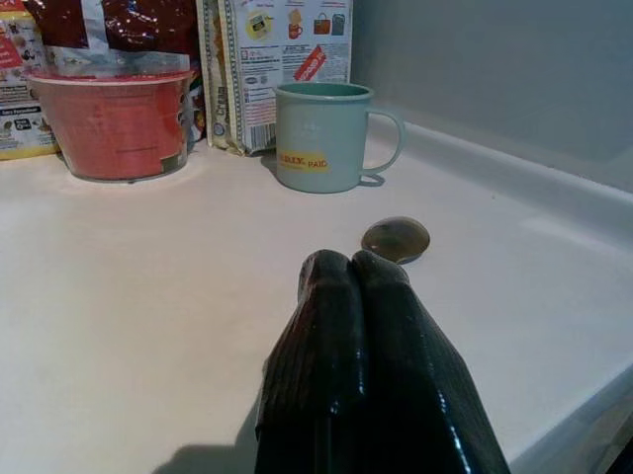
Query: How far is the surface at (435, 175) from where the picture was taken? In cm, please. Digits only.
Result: 39.1
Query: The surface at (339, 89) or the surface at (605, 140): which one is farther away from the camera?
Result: surface at (339, 89)
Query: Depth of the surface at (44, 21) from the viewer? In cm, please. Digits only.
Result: 37.0
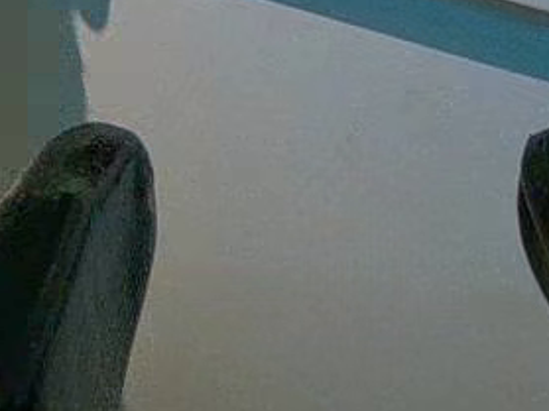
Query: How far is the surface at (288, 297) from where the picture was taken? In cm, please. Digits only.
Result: 43.2
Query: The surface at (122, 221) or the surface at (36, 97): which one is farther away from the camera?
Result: surface at (36, 97)
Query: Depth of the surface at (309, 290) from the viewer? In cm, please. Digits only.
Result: 41.8
